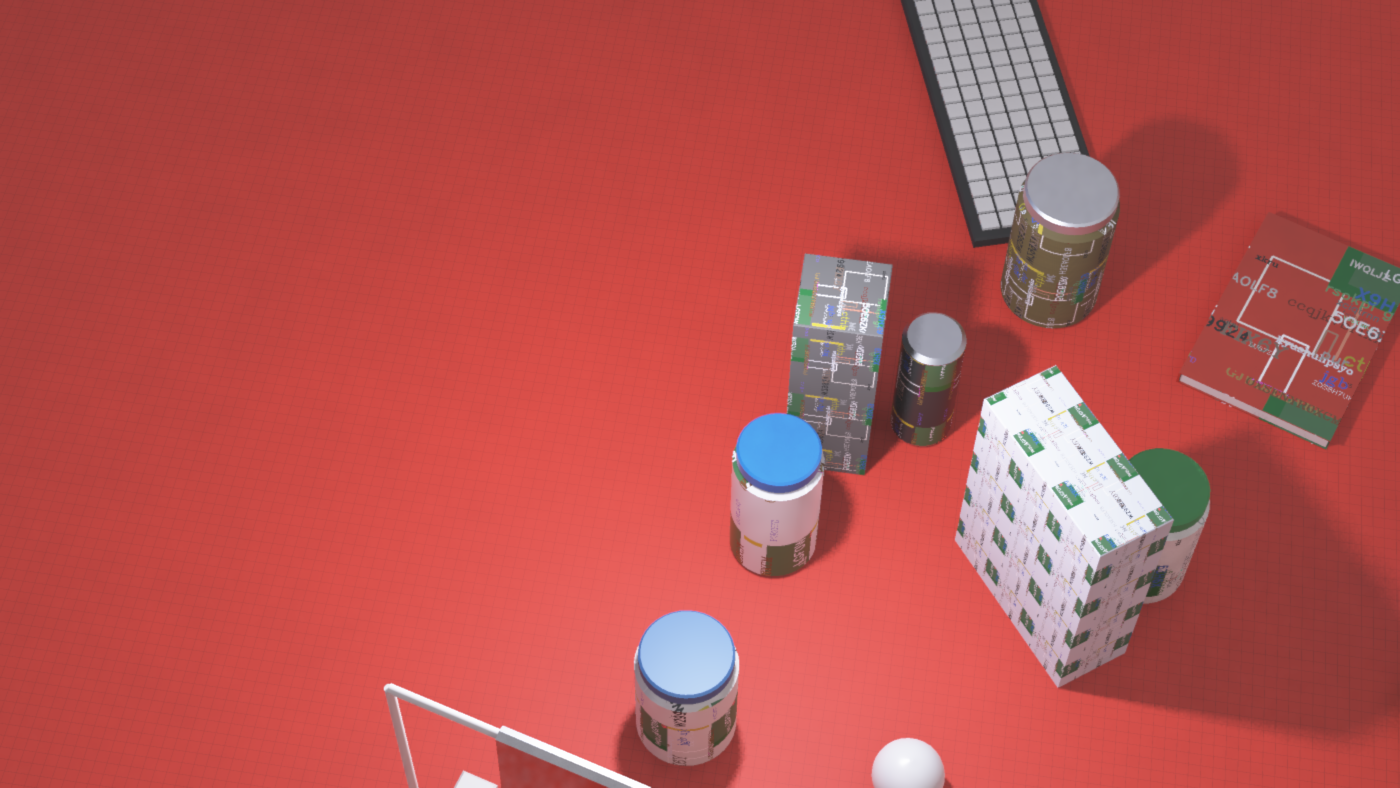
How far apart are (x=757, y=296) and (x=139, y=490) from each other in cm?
56.8

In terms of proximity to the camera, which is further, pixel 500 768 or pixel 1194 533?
pixel 1194 533

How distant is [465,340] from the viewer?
6.624 feet

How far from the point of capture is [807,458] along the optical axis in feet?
5.837

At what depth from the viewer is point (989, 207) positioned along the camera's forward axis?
2.084 meters

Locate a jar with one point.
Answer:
[775,494]

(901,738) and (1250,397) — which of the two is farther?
(1250,397)

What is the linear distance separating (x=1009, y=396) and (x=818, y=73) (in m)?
0.572

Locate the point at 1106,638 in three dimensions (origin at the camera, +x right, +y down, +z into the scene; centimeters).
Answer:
(32.3, 19.4, 180.3)

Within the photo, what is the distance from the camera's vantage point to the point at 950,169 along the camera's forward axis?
2.125 metres

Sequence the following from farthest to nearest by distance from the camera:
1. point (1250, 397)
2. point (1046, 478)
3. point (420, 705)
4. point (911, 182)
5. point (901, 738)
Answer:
1. point (911, 182)
2. point (1250, 397)
3. point (901, 738)
4. point (1046, 478)
5. point (420, 705)

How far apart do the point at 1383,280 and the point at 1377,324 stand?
0.165 feet

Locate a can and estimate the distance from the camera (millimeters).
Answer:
[927,378], 1869 millimeters

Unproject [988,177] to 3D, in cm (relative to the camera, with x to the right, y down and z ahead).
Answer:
(26.8, -20.1, 210.3)

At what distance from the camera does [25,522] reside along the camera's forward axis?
75.36 inches

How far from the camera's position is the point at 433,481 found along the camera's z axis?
1939 mm

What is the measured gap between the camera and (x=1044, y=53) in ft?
7.173

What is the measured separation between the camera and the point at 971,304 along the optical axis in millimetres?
2045

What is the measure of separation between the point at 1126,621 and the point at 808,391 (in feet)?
1.028
